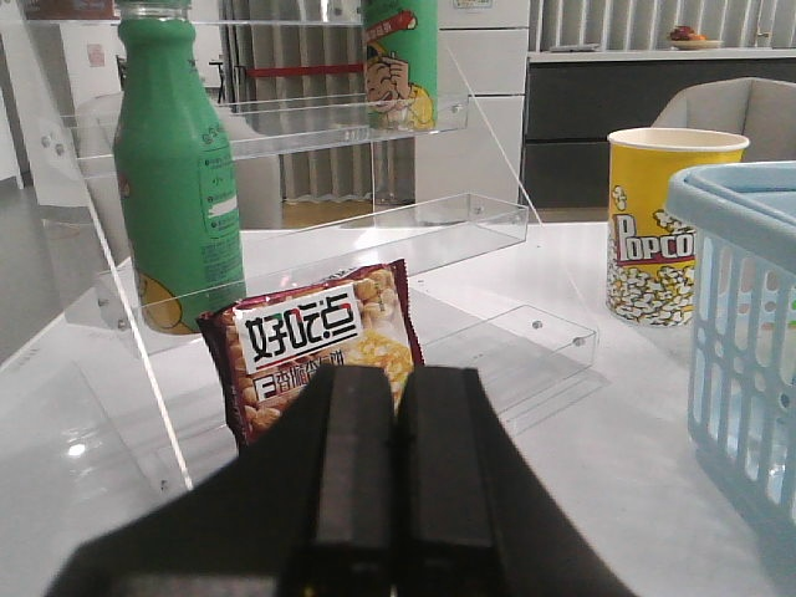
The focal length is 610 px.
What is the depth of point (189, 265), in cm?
36.2
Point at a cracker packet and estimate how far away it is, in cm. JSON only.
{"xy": [269, 341], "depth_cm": 35.3}
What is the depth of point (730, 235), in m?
0.306
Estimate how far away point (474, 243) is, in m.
0.512
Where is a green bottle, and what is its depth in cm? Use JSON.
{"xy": [175, 171], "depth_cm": 34.2}
